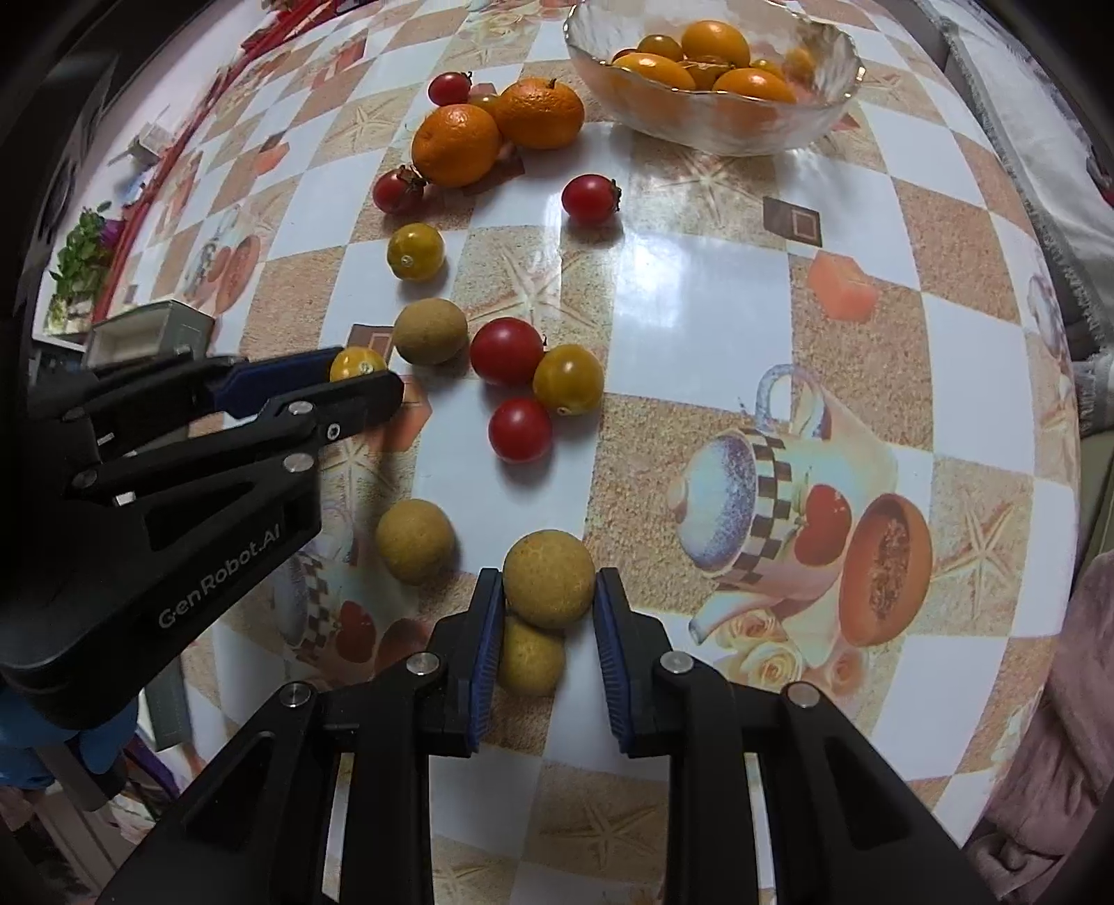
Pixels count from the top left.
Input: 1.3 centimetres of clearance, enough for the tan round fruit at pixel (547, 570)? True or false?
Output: false
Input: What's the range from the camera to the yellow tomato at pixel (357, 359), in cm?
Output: 13.7 centimetres
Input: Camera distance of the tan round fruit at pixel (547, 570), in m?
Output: 0.109 metres
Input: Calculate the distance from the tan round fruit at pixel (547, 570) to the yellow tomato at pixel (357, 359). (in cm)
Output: 9.7 centimetres
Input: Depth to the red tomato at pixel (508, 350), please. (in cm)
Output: 12.6 centimetres
